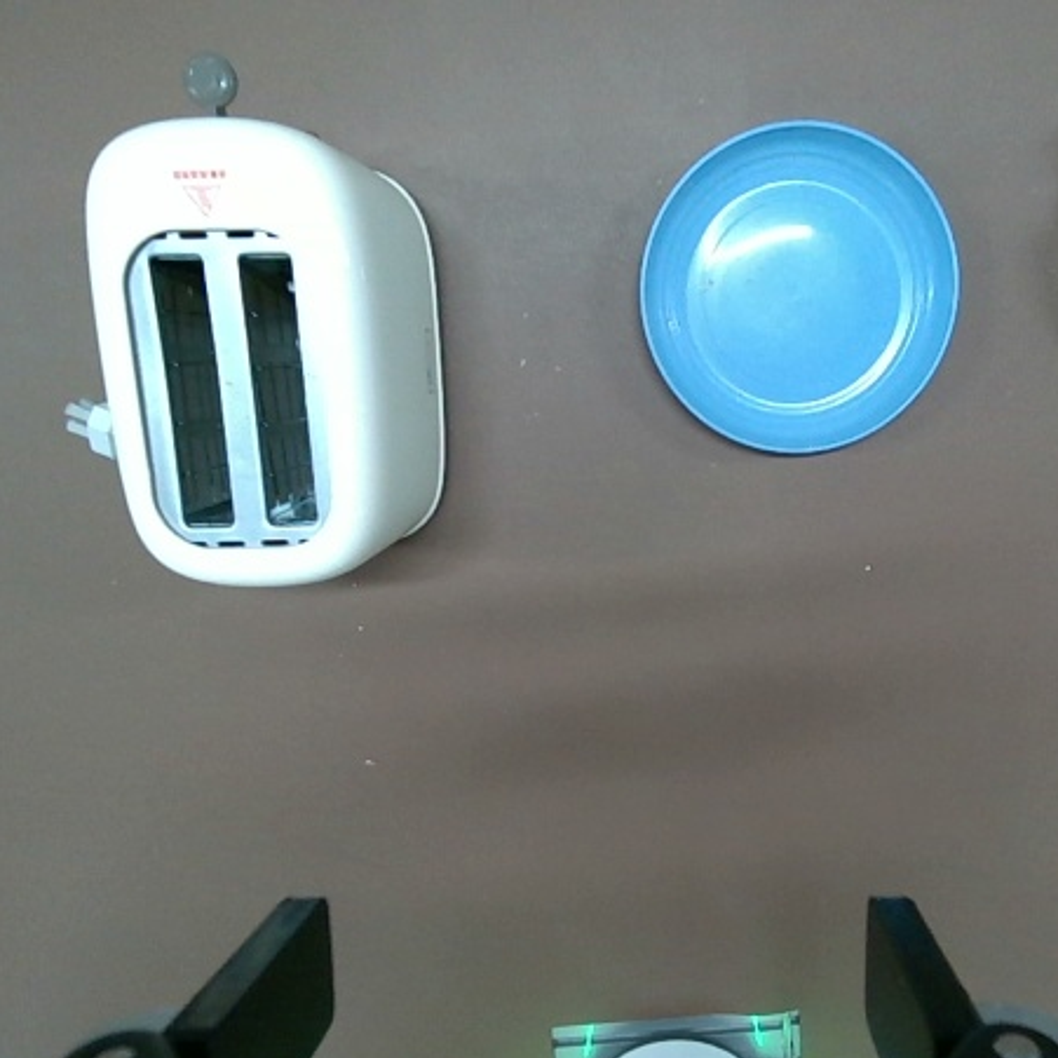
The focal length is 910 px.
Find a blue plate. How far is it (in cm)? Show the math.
Pixel: (798, 282)
Edges: (799, 120), (799, 453)
Size in pixels = 453 - 120 = 333 px
Real size ≈ 20.1 cm
Distance = focal length × real size / size in pixels = 910 × 20.1 / 333 = 54.9 cm
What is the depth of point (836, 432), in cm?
59.3
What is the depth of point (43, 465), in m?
0.602
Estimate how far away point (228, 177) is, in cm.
41.1
